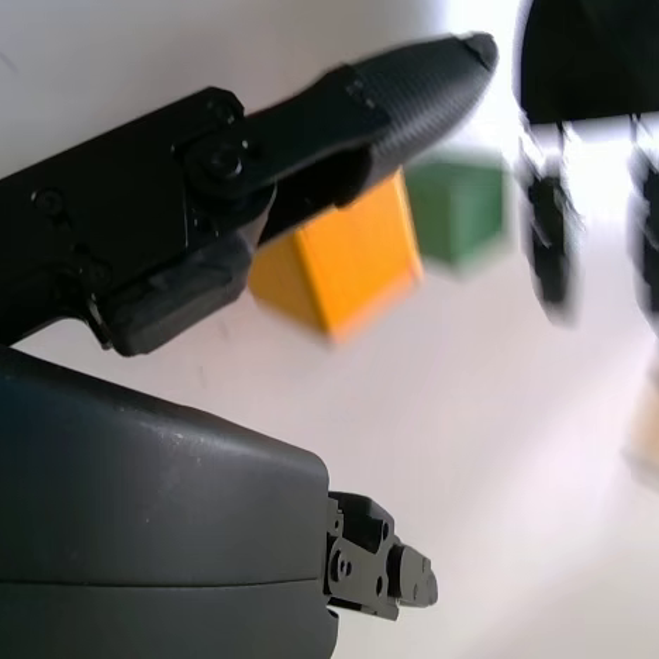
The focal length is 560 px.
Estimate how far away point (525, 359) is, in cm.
43.3
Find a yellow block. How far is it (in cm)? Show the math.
Position in the image: (334, 272)
Endpoints: (276, 308), (413, 230)
Apparent span = √((413 − 276)² + (308 − 230)²) = 158 px
True span ≈ 5.2 cm
Distance from the camera = focal length × true span ÷ apparent span = 560 × 5.2 ÷ 158 = 18.4 cm
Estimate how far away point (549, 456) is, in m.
0.508
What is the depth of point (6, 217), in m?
0.075
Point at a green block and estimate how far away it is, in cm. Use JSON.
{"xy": [456, 195], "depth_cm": 26.7}
